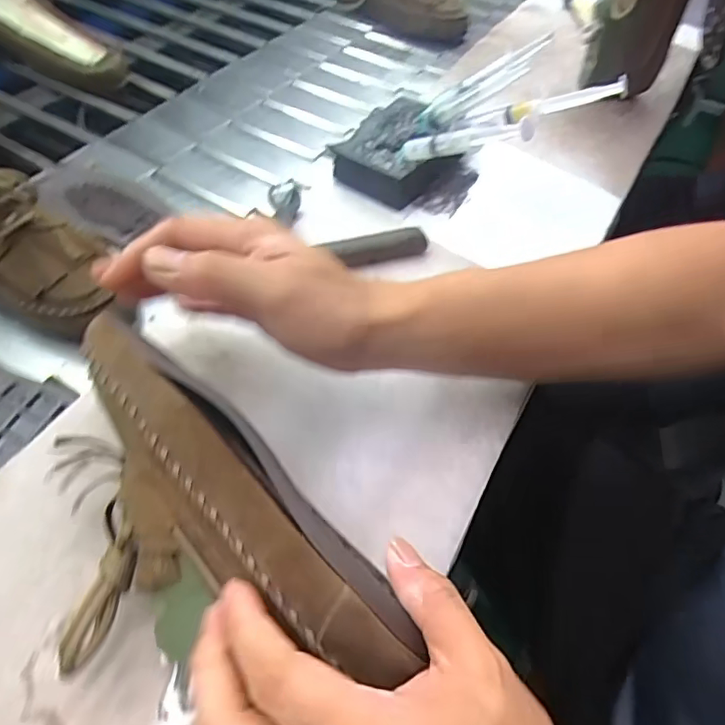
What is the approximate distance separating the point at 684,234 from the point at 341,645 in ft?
0.979

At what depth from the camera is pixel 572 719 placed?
40.8cm

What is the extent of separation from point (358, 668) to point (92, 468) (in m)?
0.164

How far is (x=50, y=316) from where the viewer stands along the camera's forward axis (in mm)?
414

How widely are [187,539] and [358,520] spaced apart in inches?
4.20

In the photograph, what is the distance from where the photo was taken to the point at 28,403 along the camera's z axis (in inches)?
15.48

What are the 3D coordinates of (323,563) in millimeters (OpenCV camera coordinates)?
(-16, 84, 223)

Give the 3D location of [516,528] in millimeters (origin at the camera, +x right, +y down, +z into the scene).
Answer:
(140, 151, 486)

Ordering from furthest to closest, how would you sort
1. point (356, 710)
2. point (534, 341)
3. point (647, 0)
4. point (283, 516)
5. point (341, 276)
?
point (647, 0) > point (534, 341) > point (341, 276) > point (283, 516) > point (356, 710)

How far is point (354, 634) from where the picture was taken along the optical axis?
21.5 centimetres

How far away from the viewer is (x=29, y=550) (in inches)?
11.35

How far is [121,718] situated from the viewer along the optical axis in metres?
0.245

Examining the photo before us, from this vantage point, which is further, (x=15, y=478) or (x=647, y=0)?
(x=647, y=0)

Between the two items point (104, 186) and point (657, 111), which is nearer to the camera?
point (104, 186)

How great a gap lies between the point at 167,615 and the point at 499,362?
0.711 feet

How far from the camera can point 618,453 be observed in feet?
1.597

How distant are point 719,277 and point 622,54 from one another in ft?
1.275

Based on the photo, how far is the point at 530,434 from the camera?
0.498m

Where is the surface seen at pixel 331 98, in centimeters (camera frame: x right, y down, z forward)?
(-4.1, -35.2, 71.0)

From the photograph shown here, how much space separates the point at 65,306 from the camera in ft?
1.358

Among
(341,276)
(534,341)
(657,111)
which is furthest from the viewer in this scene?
(657,111)

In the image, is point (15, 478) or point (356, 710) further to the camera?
point (15, 478)

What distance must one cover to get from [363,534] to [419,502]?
0.041 meters
